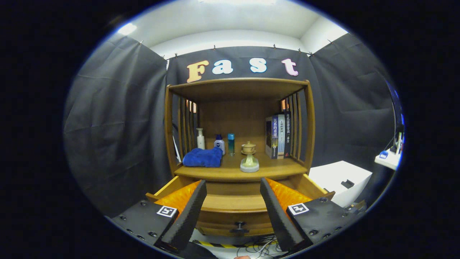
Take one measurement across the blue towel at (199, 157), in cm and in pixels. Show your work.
Actual size ~ 17.0 cm
Opposite edges: (183, 157), (222, 157)
Size in the image = 222 - 183 = 39 px
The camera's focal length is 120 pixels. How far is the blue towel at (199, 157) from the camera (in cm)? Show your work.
Depth = focal length * actual size / size in the image = 120 * 17.0 / 39 = 52.3 cm
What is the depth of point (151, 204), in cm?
6.1
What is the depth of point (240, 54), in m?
1.112
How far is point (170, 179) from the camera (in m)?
1.127
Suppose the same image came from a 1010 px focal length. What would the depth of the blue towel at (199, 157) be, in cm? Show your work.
Depth = focal length * actual size / size in the image = 1010 * 17.0 / 39 = 440.3 cm
